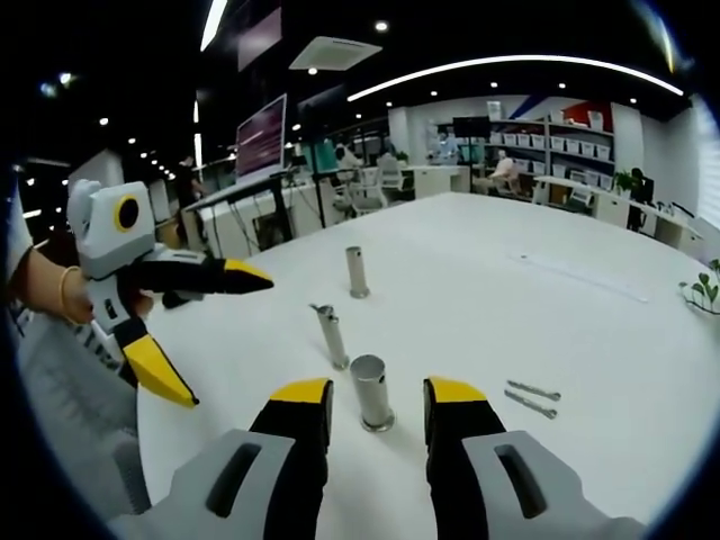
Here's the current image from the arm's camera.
### Along the optical axis, what's the offset from the surface at <266, 236> to the surface at <170, 224>?
0.88 meters

### How far does the surface at <170, 224> sit from the surface at <564, 313>?
4.84 meters

### Is the surface at <370, 142> nearer the camera than the surface at <478, 131>, or is it the reverse?
the surface at <478, 131>

